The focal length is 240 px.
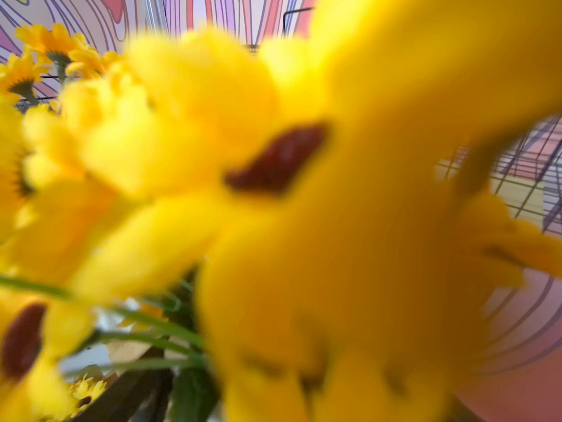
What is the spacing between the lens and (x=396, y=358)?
5.9 centimetres

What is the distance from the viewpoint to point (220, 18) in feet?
1.587

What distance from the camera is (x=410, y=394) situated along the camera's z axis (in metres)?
0.071

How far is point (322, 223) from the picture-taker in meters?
0.047

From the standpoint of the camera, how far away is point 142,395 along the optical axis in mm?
69

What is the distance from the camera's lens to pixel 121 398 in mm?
61

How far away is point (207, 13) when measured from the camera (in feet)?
1.640

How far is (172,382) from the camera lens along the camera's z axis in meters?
0.100

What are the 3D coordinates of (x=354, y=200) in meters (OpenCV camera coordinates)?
(0.014, -0.002, 0.047)

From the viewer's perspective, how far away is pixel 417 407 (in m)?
0.068

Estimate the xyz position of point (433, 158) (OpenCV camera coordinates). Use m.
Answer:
(0.031, -0.010, 0.048)

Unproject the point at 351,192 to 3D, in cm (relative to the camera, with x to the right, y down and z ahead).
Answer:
(1.4, -0.3, 4.7)
